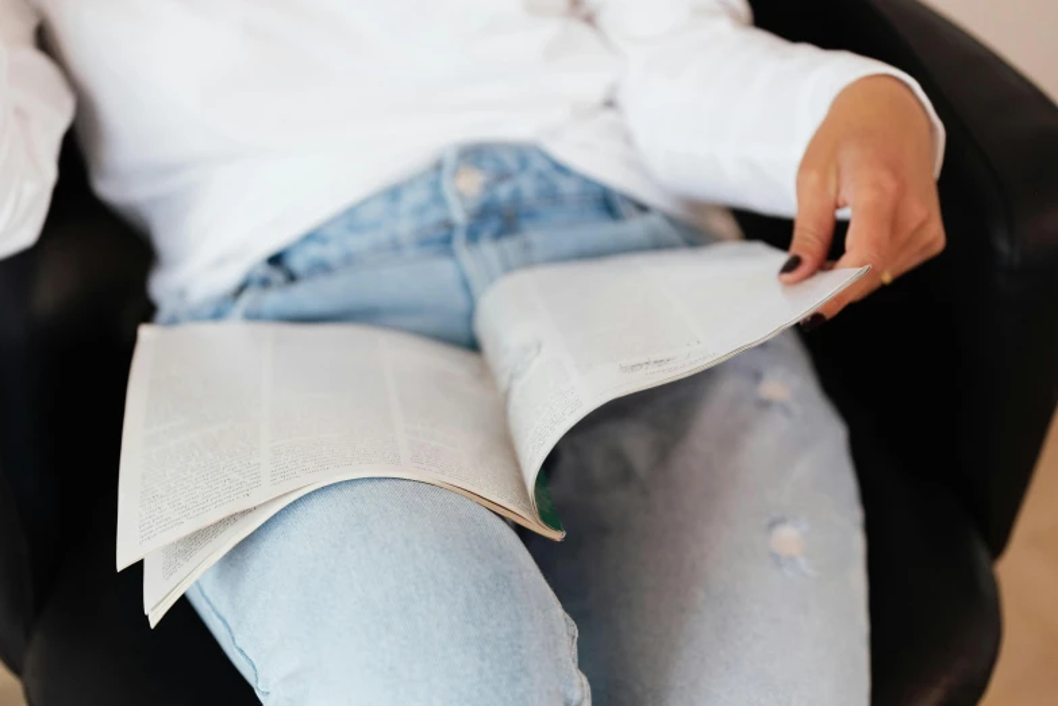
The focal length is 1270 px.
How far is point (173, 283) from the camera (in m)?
0.808
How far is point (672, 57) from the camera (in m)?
0.814
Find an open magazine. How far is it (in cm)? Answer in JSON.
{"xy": [420, 394], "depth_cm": 68.0}
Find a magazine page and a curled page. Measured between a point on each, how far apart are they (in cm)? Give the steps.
Magazine page: at (300, 424), depth ~ 63.7 cm
Curled page: at (628, 329), depth ~ 68.1 cm
Difference in the image plane ~ 17.5 cm
Depth difference = 68.1 - 63.7 = 4.4 cm
Total distance = sqrt(difference in the image plane**2 + depth difference**2) = sqrt(17.5**2 + 4.4**2) = 18.0 cm
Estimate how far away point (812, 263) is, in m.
0.678
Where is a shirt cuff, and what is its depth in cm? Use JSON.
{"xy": [862, 71], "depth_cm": 71.3}
